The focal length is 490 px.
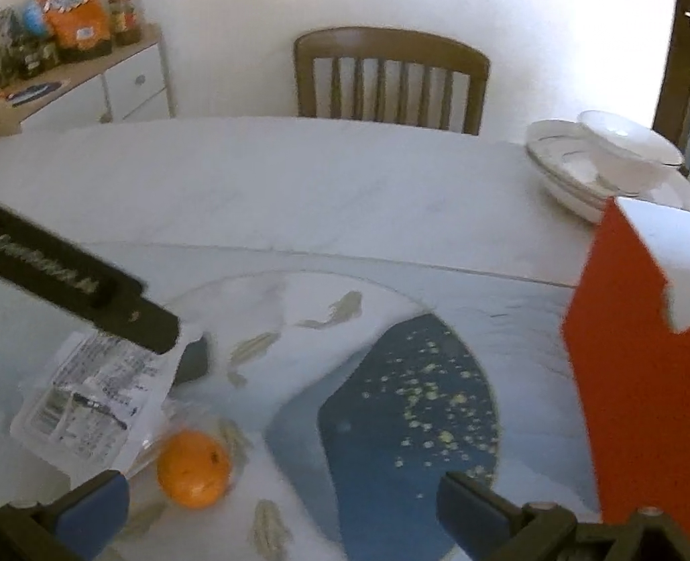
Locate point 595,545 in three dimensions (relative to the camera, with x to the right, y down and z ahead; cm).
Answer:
(4.6, 4.3, 7.0)

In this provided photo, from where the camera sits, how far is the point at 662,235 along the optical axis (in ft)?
0.90

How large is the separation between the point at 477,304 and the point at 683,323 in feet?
0.54

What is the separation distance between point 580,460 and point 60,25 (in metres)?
1.27

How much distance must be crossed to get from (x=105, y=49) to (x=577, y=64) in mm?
1121

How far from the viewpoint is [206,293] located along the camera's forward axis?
34.9cm

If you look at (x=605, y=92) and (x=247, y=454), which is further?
(x=605, y=92)

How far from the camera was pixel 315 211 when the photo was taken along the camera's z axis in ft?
1.45

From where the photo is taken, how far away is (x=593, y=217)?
1.382ft

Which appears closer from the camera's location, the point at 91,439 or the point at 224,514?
the point at 91,439

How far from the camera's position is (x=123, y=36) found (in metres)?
1.05

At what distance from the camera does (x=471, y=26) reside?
41.82 inches

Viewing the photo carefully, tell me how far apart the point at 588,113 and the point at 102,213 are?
495 mm

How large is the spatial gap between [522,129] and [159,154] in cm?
97.0

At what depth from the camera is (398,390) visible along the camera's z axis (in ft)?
0.93

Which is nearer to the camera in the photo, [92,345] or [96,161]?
[92,345]

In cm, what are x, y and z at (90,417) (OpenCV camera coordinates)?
(-11.3, 5.9, 19.7)

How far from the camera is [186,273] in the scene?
1.207 feet

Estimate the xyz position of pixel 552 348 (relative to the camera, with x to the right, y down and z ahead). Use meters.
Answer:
(0.142, 0.042, 0.317)

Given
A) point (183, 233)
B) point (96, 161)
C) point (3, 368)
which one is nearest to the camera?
point (3, 368)

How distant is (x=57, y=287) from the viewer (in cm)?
14.4

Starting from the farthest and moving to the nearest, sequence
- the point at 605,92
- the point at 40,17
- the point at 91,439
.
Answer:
the point at 605,92 > the point at 40,17 > the point at 91,439

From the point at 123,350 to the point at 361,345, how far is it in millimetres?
146
